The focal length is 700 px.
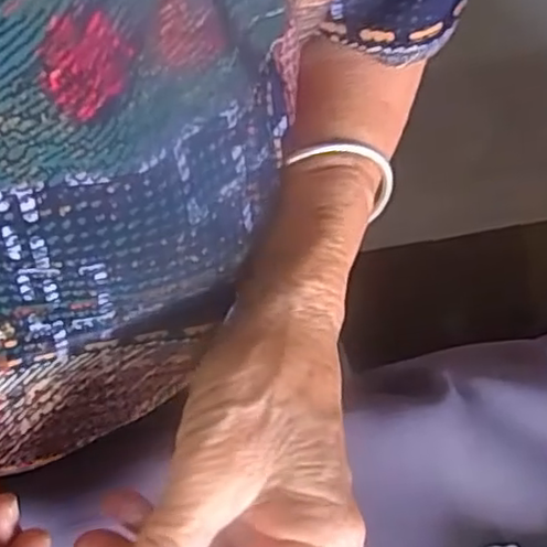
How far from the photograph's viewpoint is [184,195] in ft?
0.694

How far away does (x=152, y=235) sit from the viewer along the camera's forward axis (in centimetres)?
21.1

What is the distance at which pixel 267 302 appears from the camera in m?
0.234

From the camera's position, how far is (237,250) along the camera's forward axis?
24.1 centimetres

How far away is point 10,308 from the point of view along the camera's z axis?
216 millimetres

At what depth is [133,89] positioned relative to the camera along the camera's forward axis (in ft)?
0.608

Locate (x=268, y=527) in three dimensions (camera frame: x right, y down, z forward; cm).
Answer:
(-0.2, 7.9, 21.1)

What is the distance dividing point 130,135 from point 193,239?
0.044 m

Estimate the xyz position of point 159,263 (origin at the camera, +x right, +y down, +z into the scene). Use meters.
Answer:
(-0.036, -0.003, 0.219)

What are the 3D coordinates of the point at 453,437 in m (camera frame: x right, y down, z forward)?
(0.075, 0.072, 0.312)

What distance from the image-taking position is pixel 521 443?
0.322m

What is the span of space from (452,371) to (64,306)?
0.616ft

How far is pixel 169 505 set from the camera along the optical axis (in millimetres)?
206

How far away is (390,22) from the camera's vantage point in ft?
0.946
